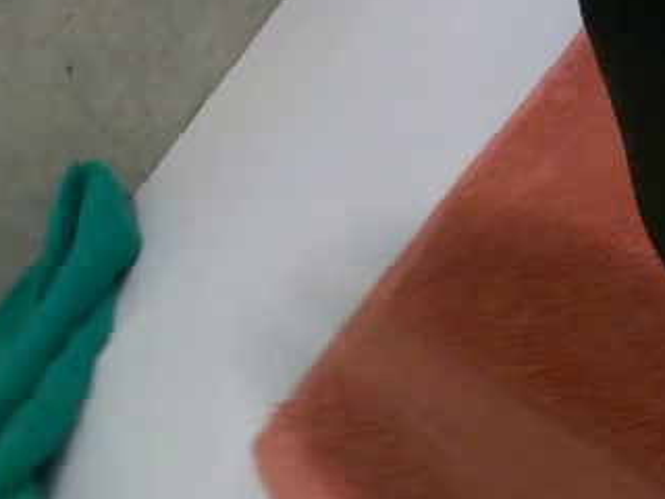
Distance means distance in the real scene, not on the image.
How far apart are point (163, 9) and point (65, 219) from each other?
17.9cm

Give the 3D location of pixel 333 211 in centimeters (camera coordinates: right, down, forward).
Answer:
(0.0, -1.7, 36.4)

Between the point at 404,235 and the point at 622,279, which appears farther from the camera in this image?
the point at 404,235

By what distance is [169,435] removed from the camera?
35.3 centimetres

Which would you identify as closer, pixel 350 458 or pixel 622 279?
pixel 622 279

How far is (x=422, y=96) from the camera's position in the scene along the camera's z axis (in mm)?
367

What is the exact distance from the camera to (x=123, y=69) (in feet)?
2.00

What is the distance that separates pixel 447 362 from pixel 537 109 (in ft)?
0.33

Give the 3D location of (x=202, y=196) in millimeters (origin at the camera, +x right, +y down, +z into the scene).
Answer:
(-82, -33, 507)

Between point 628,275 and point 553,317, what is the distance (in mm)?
22

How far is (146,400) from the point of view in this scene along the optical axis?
0.39 meters

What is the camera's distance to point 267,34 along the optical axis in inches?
24.33

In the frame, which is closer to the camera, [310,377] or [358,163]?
[310,377]

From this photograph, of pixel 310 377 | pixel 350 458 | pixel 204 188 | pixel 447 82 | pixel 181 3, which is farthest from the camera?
pixel 181 3

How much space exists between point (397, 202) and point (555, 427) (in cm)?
13.7

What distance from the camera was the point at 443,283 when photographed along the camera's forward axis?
0.27m

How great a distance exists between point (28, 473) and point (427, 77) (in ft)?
0.89

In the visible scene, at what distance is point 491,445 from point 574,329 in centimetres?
3.7

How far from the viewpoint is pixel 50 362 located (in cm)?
46.1

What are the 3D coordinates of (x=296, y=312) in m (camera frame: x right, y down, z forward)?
(-0.015, 0.026, 0.335)

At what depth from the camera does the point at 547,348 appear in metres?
0.23

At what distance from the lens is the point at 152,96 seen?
0.63m

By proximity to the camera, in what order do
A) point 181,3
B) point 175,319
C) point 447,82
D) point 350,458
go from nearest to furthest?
point 350,458, point 447,82, point 175,319, point 181,3
